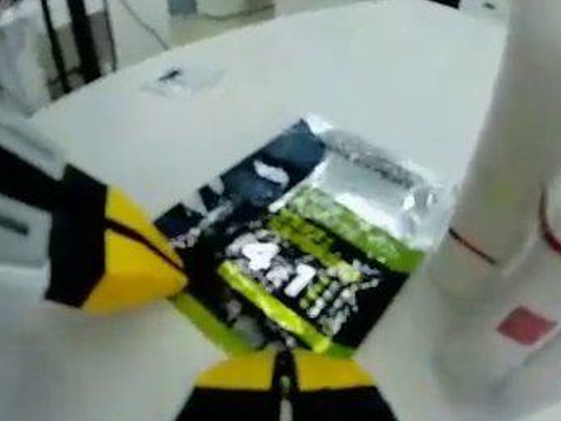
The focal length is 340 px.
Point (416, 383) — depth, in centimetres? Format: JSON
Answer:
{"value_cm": 11.4}
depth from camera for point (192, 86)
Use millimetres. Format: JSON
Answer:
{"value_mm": 293}
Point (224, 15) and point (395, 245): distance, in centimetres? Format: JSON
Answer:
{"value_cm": 366.0}
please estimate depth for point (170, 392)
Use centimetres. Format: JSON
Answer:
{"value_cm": 11.2}
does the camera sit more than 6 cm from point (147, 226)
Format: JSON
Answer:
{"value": true}
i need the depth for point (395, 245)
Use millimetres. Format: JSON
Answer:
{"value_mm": 160}
